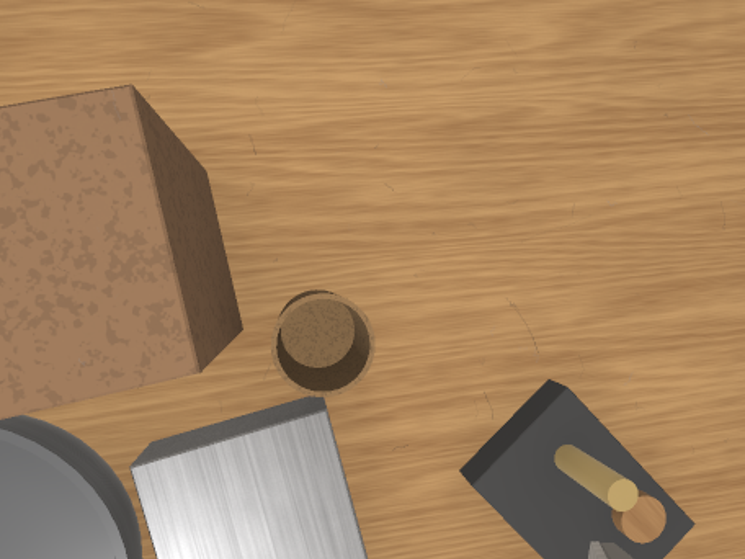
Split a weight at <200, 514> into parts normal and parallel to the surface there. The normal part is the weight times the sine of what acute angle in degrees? 90 deg
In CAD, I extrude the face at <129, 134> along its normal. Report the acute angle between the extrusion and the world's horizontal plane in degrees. 89 deg
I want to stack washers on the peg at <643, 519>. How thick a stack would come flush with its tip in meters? 0.01 metres
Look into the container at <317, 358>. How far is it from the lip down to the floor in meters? 0.06 metres
